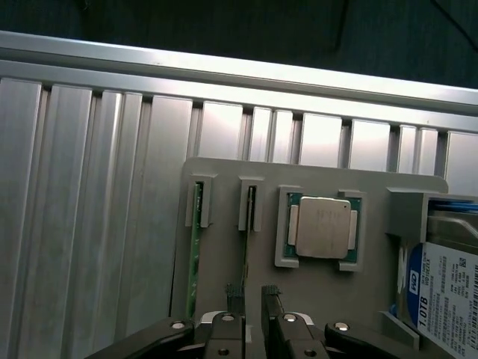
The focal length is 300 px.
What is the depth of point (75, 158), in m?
0.23
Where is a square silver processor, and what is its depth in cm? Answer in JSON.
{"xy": [324, 217], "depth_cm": 21.0}
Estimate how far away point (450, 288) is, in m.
0.17
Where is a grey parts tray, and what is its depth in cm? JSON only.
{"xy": [327, 289], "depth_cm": 22.2}
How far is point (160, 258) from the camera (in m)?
0.23
